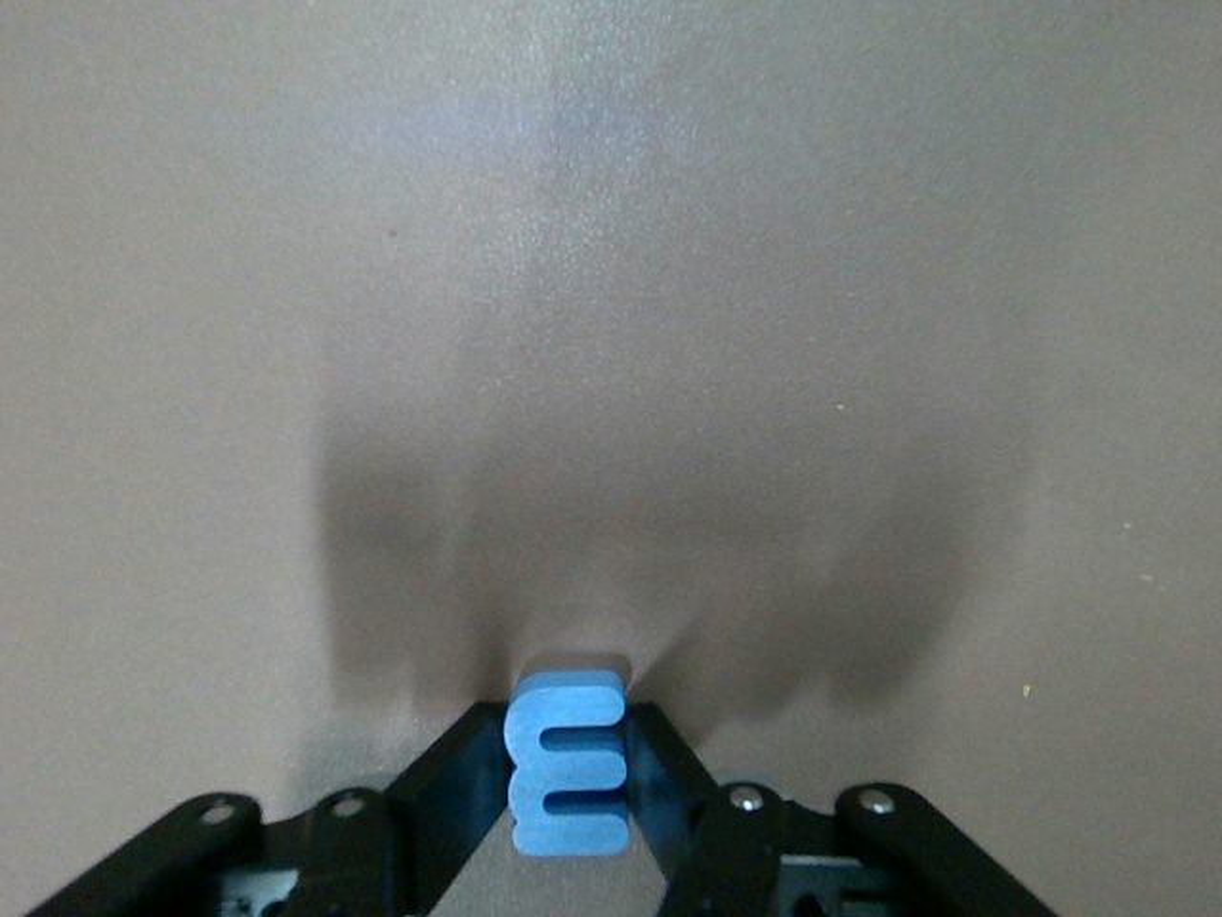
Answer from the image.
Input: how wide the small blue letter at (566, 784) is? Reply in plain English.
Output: I'd estimate 21 millimetres.
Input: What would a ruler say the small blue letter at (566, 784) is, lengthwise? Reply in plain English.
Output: I'd guess 36 millimetres.
